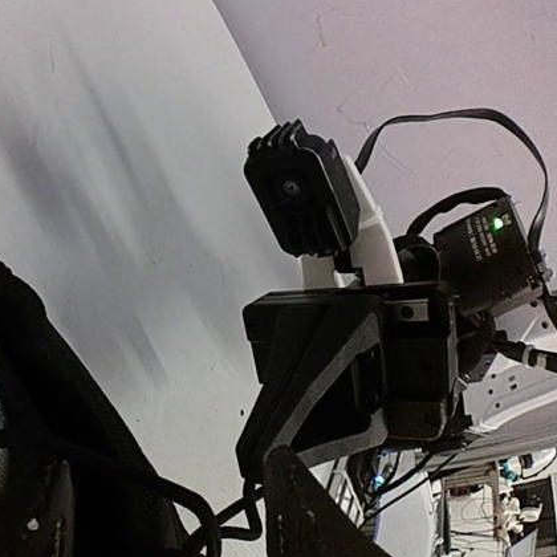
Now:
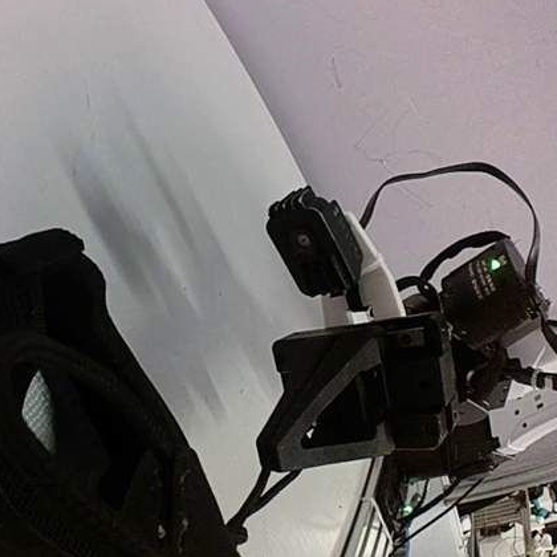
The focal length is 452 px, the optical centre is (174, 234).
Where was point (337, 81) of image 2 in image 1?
[322, 40]
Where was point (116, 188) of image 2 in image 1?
[79, 157]
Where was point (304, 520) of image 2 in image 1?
hidden
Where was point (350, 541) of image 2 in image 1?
hidden
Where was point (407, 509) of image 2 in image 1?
[379, 480]
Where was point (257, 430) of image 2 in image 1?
[227, 408]
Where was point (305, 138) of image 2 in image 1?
[286, 97]
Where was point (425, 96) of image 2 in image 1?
[413, 61]
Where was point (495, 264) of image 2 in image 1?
moved
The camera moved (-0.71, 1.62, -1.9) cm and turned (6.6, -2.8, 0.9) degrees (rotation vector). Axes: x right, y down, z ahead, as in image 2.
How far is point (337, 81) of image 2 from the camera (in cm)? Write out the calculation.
Same point in image 1: (322, 40)
Lens distortion: too large to triangulate
Depth by eye ≈ 58.7 cm
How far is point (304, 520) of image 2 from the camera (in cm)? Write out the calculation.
Same point in image 1: hidden, so can't triangulate
Depth by eye ≈ 32.1 cm
